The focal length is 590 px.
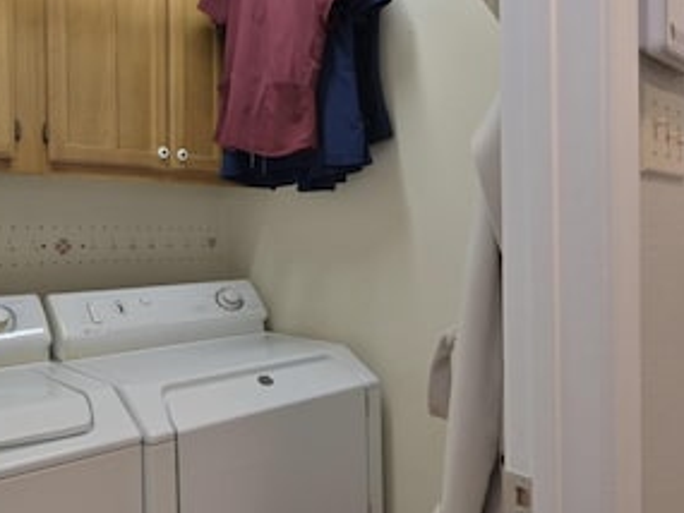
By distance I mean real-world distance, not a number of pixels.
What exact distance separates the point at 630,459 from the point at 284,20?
1464mm

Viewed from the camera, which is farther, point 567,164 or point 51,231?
point 51,231

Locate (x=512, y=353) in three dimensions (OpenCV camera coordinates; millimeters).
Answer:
(210, 118, 724)

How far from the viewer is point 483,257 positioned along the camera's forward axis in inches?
35.9

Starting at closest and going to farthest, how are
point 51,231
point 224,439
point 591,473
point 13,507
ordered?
point 591,473 < point 13,507 < point 224,439 < point 51,231

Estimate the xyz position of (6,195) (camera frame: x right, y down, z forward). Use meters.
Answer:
(-1.10, -0.20, 1.97)

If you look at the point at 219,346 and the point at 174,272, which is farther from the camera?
the point at 174,272

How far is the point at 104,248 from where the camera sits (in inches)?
85.4

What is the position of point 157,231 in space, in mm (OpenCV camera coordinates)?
(-709, -99, 2299)

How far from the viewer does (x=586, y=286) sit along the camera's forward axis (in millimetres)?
671

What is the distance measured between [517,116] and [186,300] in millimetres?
1553

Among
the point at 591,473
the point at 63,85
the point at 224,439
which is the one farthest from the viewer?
the point at 63,85

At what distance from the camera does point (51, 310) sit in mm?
1746

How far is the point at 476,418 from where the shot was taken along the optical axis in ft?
3.03

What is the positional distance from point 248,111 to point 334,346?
0.80 m

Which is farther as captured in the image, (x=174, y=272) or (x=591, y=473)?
(x=174, y=272)

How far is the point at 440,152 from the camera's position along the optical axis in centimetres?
174

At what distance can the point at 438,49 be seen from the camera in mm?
1732

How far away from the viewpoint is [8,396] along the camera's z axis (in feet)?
4.40

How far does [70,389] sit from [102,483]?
0.25 m

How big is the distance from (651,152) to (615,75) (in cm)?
15

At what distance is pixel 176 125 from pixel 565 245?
156 cm

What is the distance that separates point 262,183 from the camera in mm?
1984
